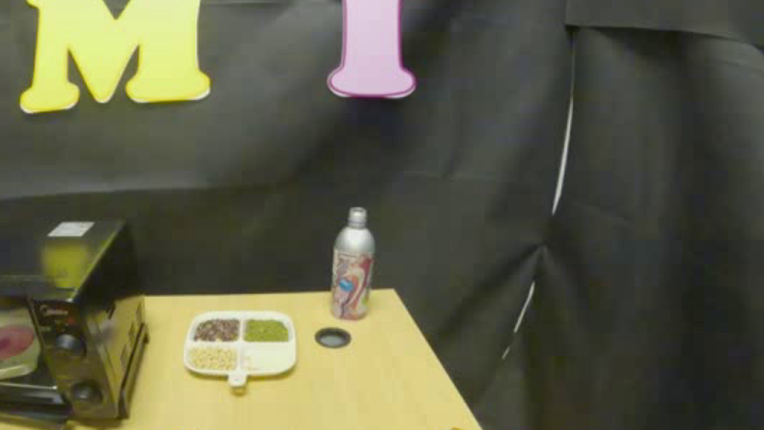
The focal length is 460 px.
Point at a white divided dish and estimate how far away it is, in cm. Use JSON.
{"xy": [256, 358], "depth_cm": 60.5}
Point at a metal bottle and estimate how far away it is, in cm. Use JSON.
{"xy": [352, 256], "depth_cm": 67.1}
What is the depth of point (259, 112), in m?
0.725
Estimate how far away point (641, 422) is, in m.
0.597
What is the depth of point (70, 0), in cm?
59.8
